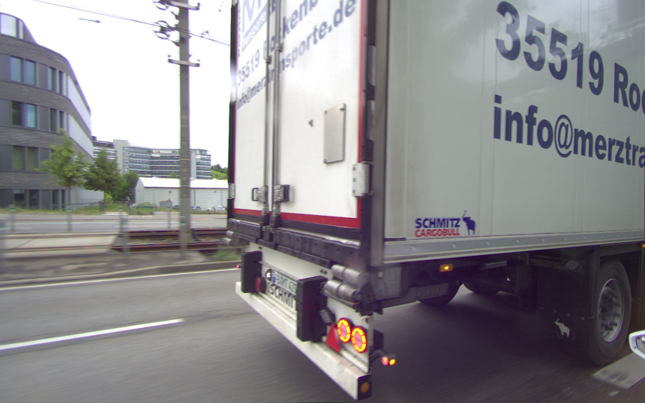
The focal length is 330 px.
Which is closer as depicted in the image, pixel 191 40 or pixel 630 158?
pixel 191 40

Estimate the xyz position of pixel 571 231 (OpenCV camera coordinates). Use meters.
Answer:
(1.91, 0.21, 2.57)

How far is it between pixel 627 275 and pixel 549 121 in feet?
7.66

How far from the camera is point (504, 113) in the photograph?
6.88ft

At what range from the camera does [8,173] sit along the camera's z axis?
92.3 ft

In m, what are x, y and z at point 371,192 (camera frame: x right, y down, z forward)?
(0.22, -0.05, 1.59)

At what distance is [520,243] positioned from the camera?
2.19 metres

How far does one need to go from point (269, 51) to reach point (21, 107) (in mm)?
38838

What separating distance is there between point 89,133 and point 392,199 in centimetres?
6370

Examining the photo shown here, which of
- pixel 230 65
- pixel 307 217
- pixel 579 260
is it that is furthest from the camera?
pixel 579 260

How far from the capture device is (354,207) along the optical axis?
1433 mm

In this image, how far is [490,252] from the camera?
2006 millimetres

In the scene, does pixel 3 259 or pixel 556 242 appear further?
pixel 3 259

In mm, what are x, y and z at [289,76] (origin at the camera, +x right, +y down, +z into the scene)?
(-148, -504, 1362)

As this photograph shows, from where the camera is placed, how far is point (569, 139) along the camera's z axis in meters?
2.58

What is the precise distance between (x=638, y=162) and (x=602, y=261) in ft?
4.43

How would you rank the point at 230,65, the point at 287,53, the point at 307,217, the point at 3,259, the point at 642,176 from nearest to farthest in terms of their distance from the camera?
the point at 287,53, the point at 230,65, the point at 307,217, the point at 642,176, the point at 3,259

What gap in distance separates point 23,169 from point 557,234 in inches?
1530

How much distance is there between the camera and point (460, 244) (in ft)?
5.99

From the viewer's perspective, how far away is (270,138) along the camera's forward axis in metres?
1.31

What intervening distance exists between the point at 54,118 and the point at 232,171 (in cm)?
4031

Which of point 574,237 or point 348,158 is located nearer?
point 348,158

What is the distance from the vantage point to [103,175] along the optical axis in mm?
33901
